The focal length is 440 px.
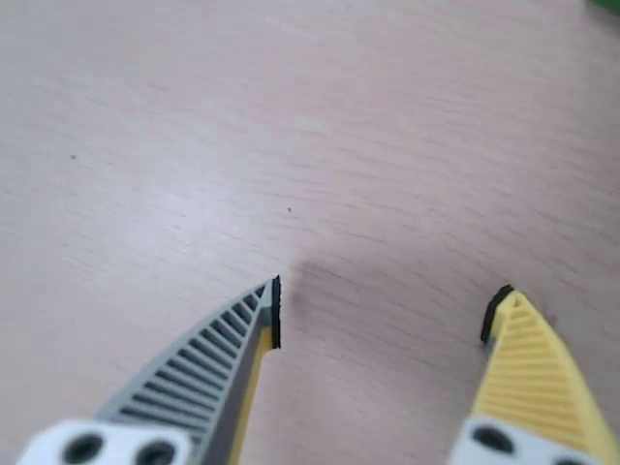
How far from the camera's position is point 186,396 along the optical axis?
0.08 metres

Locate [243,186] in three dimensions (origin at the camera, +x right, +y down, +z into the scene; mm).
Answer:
(-16, -12, 128)

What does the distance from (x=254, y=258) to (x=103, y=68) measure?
0.231 feet

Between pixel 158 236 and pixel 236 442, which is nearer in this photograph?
pixel 236 442

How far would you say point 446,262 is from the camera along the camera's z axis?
122 millimetres

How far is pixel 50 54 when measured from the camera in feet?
0.43

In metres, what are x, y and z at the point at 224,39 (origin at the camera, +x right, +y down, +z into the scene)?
(-0.021, -0.051, 0.121)

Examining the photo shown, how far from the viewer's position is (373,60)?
11.6 centimetres

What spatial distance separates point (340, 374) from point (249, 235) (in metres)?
0.05

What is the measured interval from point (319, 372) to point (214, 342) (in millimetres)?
48

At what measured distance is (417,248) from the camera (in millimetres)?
123

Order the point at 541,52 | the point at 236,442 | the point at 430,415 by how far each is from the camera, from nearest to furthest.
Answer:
the point at 236,442
the point at 541,52
the point at 430,415

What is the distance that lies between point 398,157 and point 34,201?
0.11m

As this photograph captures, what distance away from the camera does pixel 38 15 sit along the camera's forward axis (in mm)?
129

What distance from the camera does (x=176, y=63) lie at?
0.12 meters

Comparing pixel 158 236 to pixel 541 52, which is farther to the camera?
pixel 158 236

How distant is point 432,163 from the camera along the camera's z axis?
11.8 centimetres

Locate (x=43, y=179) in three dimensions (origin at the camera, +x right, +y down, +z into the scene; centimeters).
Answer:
(-8.1, -1.5, 13.9)

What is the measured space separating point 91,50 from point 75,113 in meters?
0.02

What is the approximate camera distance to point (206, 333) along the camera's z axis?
0.329ft

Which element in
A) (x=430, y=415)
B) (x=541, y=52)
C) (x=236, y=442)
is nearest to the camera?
(x=236, y=442)
